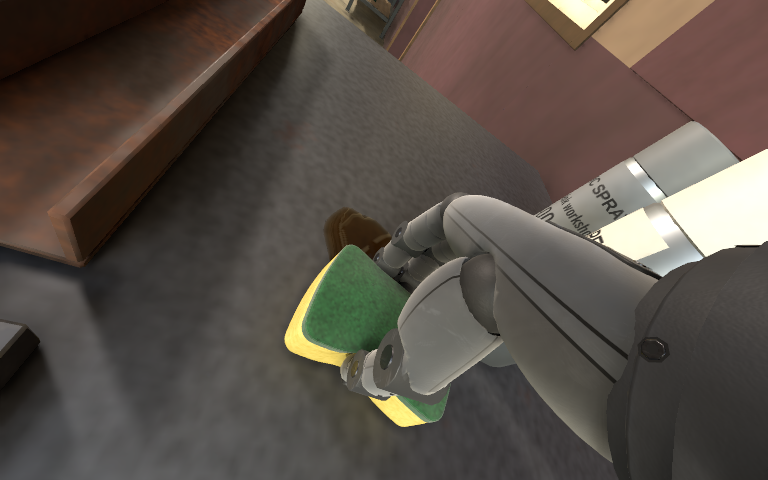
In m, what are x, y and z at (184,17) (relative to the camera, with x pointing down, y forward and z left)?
(-0.183, 0.235, 0.164)

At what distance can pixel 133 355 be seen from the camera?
0.392 ft

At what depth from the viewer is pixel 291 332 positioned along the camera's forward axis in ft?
0.483

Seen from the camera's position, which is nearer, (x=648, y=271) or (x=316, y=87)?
(x=648, y=271)

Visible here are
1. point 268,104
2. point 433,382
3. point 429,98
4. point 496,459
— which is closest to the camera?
point 433,382

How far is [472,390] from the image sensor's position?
21.5cm

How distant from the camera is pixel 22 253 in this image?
11.6 cm

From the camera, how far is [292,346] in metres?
0.149

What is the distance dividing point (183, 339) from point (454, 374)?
12.2cm

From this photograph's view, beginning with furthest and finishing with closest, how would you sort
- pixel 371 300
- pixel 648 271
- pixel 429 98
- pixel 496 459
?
pixel 429 98 > pixel 496 459 > pixel 371 300 > pixel 648 271

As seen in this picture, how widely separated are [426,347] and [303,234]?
0.442ft

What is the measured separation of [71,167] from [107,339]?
0.282ft

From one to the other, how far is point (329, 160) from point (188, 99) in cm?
11.7

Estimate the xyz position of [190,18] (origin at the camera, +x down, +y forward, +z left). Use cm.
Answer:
(-18.5, 23.8, 16.2)

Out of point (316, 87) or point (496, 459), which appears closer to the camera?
point (496, 459)

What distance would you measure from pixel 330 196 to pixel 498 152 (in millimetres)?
445

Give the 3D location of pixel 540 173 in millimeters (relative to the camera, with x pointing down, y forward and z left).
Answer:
(-160, 684, -376)

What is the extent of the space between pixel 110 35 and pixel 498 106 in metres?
0.989

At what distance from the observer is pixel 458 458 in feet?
0.591

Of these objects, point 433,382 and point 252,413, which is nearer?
point 433,382

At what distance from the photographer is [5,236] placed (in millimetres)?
112

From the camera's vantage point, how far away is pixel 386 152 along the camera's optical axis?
31.9 cm

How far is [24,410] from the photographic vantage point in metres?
0.097
